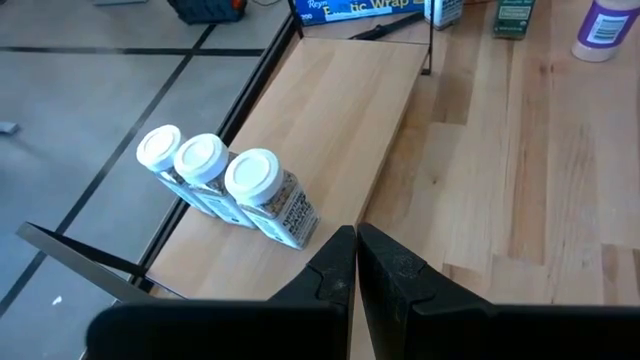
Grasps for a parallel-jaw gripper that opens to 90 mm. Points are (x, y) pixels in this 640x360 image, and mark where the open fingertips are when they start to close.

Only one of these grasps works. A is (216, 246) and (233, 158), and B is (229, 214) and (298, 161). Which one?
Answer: B

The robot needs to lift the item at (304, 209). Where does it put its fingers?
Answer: [[232, 218], [302, 165]]

